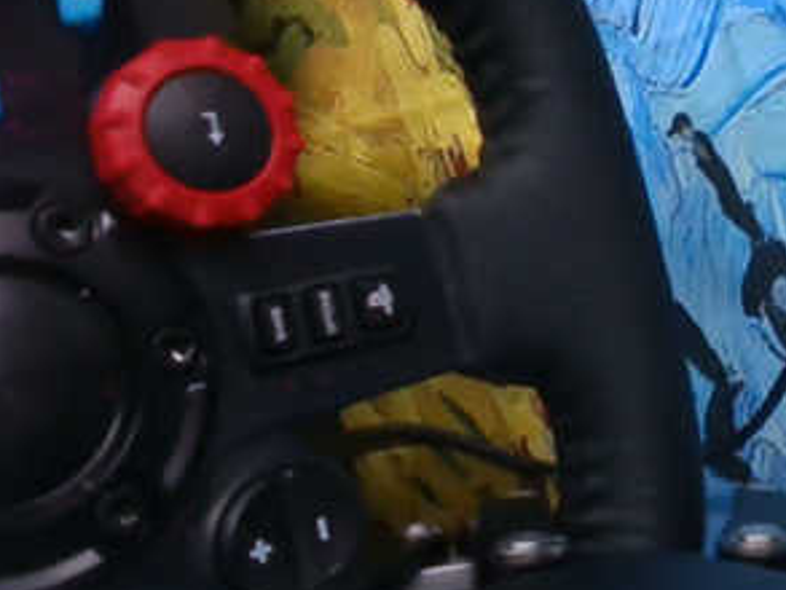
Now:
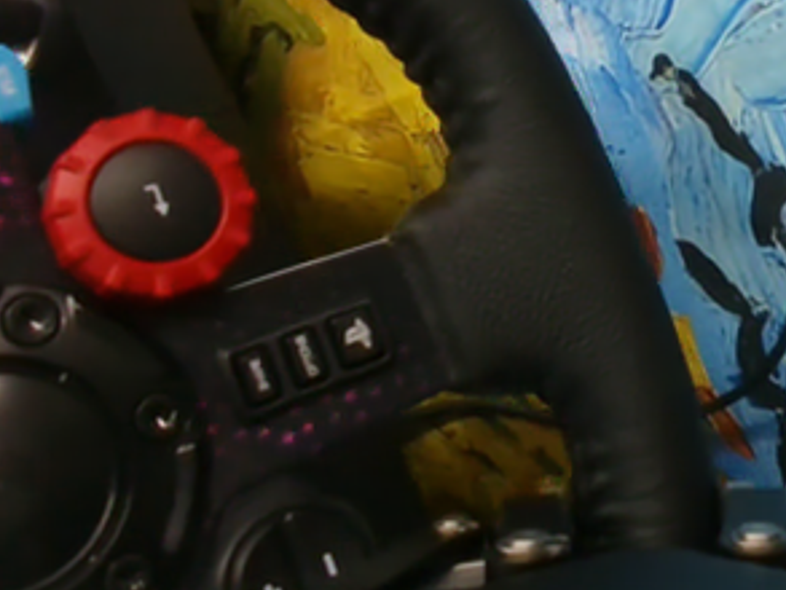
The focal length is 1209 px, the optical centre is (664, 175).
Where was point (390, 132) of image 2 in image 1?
[395, 144]
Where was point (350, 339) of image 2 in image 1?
[372, 302]
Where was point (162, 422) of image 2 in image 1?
[177, 355]
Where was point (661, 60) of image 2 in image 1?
[681, 119]
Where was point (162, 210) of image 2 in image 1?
[215, 139]
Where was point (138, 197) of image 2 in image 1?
[192, 121]
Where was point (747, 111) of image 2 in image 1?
[756, 182]
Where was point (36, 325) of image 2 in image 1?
[67, 235]
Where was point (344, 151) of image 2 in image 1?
[344, 155]
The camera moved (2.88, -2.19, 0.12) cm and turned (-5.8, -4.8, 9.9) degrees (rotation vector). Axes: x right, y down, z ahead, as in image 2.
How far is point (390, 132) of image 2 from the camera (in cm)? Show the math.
Same point in image 1: (395, 144)
Lens distortion: small
Corrected for the turn = (395, 144) rotated by (5.8, 4.8, -9.9) degrees = (486, 61)
Parallax in x = 486 − 390 = 96 px
Pixels from centre = 486 − 664 = -178 px
Depth = (focal length × move right − pixels from centre × move ahead) ÷ parallax = (1209 × 2.88 − (-178) × 0.12) ÷ 96 = (3481.92 − (-21.36)) ÷ 96 = 3503.28 ÷ 96 = 36.5 cm
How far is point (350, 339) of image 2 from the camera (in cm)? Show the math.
Same point in image 1: (372, 302)
Lens distortion: small
Corrected for the turn = (372, 302) rotated by (5.8, 4.8, -9.9) degrees = (494, 217)
Parallax in x = 494 − 350 = 144 px
Pixels from centre = 494 − 664 = -170 px
Depth = (focal length × move right − pixels from centre × move ahead) ÷ parallax = (1209 × 2.88 − (-170) × 0.12) ÷ 144 = (3481.92 − (-20.4)) ÷ 144 = 3502.32 ÷ 144 = 24.3 cm
